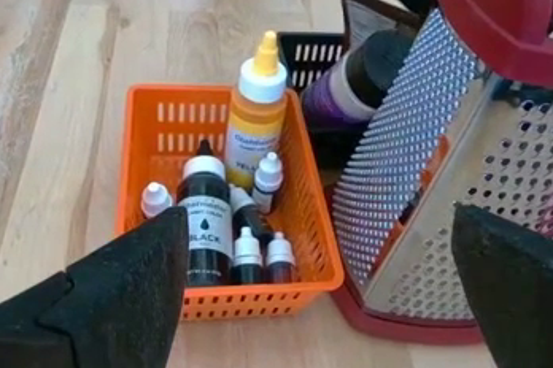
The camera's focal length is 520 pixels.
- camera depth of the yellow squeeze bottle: 11.7in
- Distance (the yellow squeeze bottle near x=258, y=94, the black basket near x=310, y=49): 5.3in
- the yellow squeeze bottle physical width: 1.3in
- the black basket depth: 16.4in
